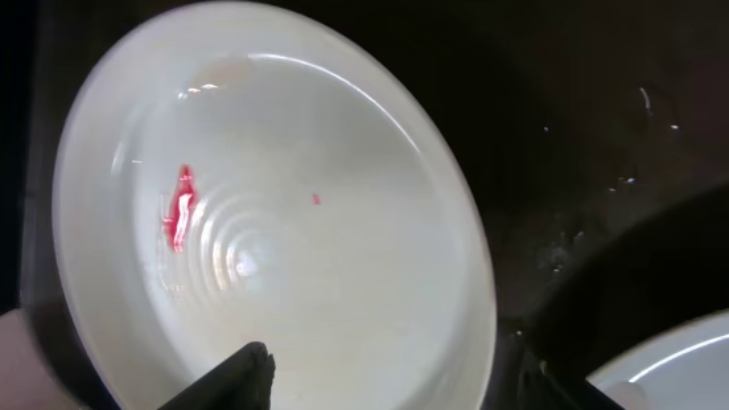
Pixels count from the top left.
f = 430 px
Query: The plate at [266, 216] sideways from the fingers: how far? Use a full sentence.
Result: The lateral offset of the plate at [266, 216] from the gripper fingertips is 49 mm left.
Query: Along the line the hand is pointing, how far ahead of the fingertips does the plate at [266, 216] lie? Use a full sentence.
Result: Only counting the approach direction, the plate at [266, 216] is forward of the fingertip plane by 77 mm.
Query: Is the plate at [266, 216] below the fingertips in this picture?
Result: No.
